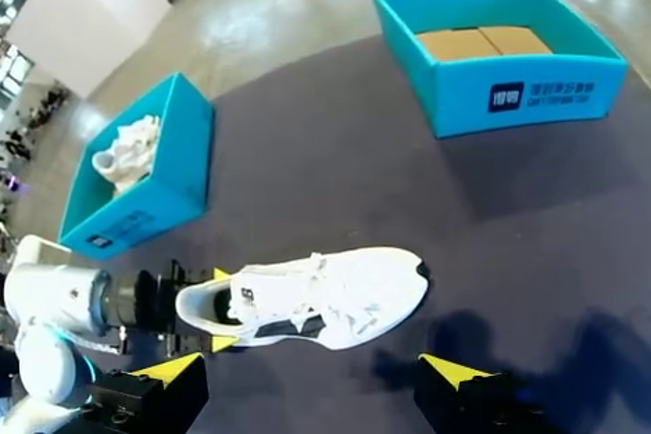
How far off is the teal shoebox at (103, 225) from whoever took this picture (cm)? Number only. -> 45.7
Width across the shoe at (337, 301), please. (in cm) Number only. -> 9.1
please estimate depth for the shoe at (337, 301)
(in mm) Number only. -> 286
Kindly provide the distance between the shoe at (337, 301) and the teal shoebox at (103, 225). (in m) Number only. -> 0.472
